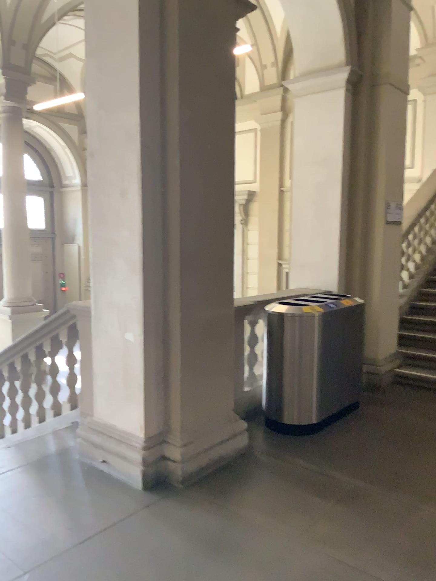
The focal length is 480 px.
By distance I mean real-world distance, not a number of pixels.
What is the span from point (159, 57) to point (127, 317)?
5.36ft

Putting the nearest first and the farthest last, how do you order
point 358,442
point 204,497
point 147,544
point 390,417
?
point 147,544 < point 204,497 < point 358,442 < point 390,417

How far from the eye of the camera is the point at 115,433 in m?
3.24

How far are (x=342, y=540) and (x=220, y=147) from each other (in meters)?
2.42

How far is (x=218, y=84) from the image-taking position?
3168 millimetres

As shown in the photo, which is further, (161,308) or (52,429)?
(52,429)

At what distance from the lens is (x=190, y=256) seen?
3143 millimetres

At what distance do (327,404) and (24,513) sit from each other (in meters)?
2.36

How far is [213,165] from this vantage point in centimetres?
318

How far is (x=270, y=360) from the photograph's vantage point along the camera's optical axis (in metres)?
4.11

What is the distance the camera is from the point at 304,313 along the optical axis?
3.69m

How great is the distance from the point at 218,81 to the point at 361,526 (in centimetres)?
280

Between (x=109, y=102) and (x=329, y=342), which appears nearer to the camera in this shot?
(x=109, y=102)

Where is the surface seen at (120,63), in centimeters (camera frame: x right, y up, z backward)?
(-59, 135, -295)

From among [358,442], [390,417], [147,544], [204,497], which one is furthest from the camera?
[390,417]

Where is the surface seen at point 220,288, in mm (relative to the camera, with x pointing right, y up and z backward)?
(22, -28, -3250)

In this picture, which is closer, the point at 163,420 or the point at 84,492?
the point at 84,492

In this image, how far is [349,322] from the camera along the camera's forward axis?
4094mm

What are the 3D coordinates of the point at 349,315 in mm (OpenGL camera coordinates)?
(1117, -264, -4059)

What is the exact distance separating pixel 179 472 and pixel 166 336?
859 mm

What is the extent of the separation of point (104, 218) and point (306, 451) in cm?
220

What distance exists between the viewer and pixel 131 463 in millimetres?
3066

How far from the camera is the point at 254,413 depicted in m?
4.30
